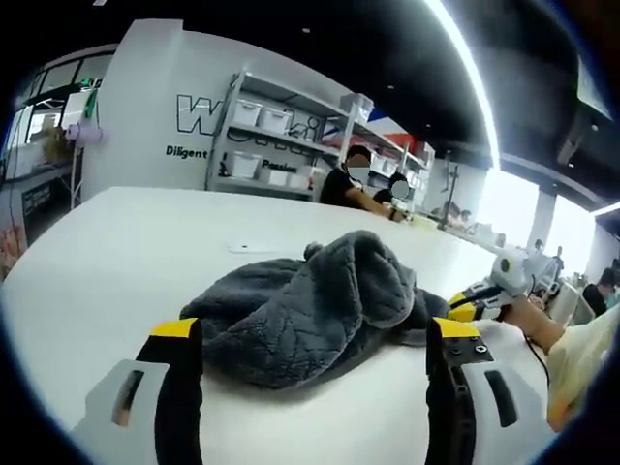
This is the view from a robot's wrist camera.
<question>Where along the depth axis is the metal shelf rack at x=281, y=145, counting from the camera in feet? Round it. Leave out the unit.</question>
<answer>9</answer>
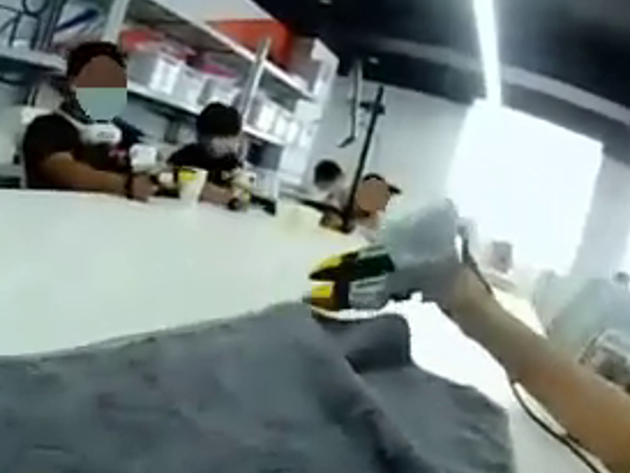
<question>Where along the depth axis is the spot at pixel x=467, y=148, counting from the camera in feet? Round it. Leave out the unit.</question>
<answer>20</answer>
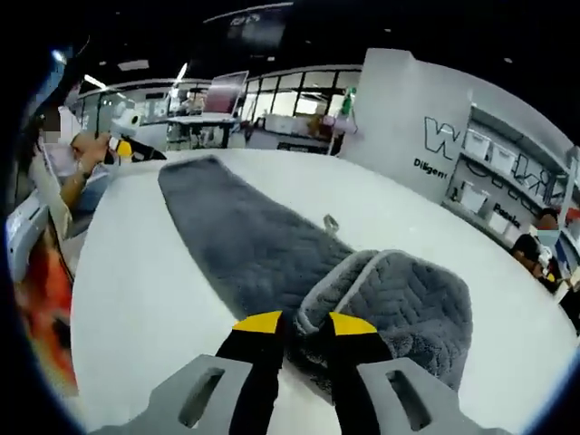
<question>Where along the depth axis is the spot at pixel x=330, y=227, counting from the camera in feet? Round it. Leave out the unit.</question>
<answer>1</answer>
